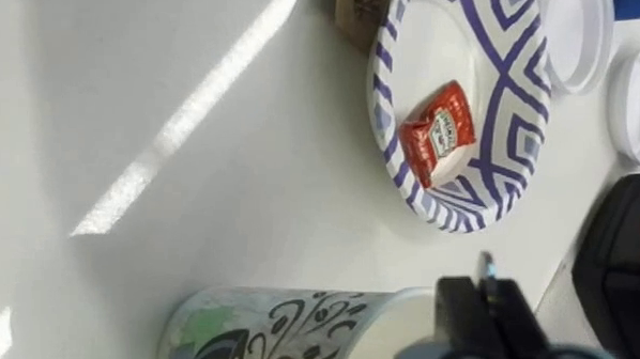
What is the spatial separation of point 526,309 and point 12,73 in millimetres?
208

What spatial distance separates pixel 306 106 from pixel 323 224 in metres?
0.059

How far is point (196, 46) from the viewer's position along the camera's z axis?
0.332m

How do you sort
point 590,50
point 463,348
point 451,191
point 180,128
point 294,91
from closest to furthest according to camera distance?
point 463,348 < point 180,128 < point 294,91 < point 451,191 < point 590,50

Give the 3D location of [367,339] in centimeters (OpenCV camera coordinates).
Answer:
(1.5, 5.0, 24.4)

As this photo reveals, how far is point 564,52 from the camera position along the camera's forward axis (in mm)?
530

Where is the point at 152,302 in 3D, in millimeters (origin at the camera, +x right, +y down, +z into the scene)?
(-69, 51, 322)

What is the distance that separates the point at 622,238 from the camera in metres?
0.538

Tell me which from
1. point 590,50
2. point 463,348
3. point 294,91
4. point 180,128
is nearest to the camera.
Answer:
point 463,348

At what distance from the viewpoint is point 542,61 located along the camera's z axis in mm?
450

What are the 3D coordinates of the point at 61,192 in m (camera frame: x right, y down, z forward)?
(-0.096, 0.005, 0.294)

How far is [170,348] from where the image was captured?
316 millimetres

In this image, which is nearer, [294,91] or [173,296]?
[173,296]

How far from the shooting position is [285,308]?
0.280 m

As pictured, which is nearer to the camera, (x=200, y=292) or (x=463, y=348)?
(x=463, y=348)

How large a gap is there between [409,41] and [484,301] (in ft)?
0.942

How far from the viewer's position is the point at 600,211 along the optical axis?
57.0cm

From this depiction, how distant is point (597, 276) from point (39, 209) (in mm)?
391

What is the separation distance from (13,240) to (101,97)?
0.206ft

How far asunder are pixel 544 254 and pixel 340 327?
31.4 cm

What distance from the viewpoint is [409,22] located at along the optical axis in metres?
0.420

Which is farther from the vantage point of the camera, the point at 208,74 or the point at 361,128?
the point at 361,128

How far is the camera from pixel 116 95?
30.7 cm
